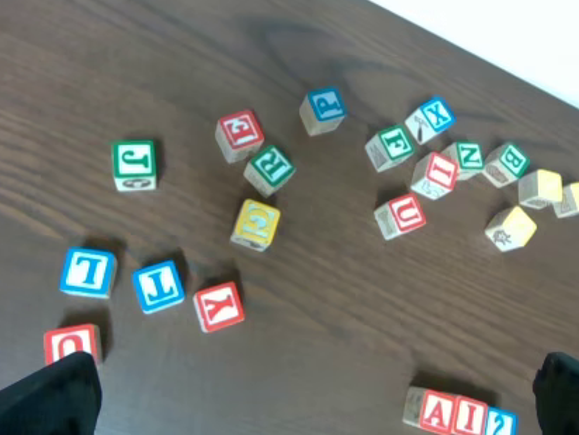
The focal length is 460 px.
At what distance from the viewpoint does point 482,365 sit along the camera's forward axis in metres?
0.411

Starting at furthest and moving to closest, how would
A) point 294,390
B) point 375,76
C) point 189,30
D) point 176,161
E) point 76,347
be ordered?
point 375,76 → point 189,30 → point 176,161 → point 294,390 → point 76,347

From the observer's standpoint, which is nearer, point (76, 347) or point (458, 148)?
point (76, 347)

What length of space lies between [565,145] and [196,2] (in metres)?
0.428

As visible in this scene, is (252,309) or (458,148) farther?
(458,148)

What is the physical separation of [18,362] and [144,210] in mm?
137

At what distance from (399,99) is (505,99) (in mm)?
134

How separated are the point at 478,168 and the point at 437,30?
0.566 ft

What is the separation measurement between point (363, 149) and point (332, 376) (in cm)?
20.9

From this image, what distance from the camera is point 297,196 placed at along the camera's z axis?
408 millimetres

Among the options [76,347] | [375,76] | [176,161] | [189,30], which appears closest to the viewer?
[76,347]

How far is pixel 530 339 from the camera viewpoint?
43.0 cm

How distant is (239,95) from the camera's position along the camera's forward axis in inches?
16.55

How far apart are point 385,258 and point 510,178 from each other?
0.511 ft

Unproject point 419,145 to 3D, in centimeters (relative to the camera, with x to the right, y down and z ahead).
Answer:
(13.2, -7.3, 45.6)

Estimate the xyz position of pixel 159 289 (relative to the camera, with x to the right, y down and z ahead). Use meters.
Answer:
(-0.093, 0.051, 0.332)

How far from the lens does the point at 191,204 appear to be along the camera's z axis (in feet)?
1.260

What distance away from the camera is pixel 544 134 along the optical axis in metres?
0.501

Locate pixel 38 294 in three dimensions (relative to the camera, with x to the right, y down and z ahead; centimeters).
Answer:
(-18.2, 5.6, 33.9)

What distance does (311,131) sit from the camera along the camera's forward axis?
0.419 meters

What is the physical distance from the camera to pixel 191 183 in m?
0.389

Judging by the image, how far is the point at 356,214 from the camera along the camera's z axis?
0.418 m

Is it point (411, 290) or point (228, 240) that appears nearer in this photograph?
point (228, 240)
